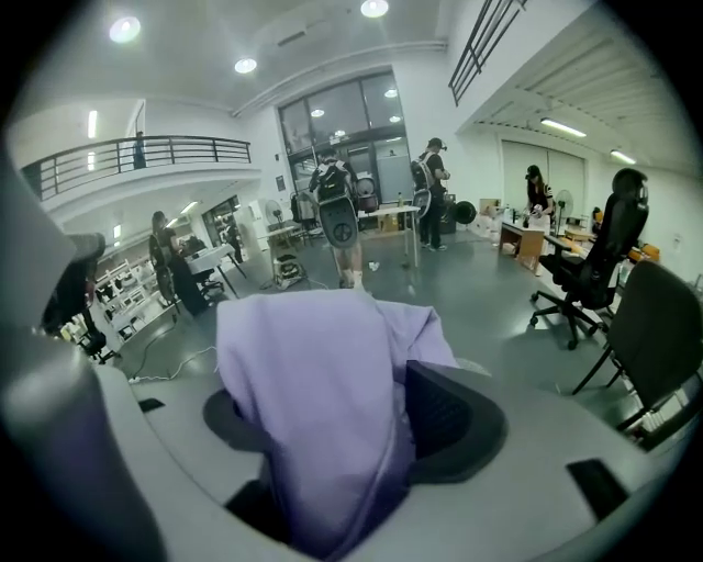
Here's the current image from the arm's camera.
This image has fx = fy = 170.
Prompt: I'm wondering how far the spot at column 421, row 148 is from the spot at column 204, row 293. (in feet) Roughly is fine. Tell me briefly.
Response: Approximately 20 feet.

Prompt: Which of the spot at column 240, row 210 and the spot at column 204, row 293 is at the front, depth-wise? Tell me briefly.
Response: It's the spot at column 204, row 293.

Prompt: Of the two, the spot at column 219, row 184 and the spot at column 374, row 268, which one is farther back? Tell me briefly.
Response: The spot at column 219, row 184 is deeper.

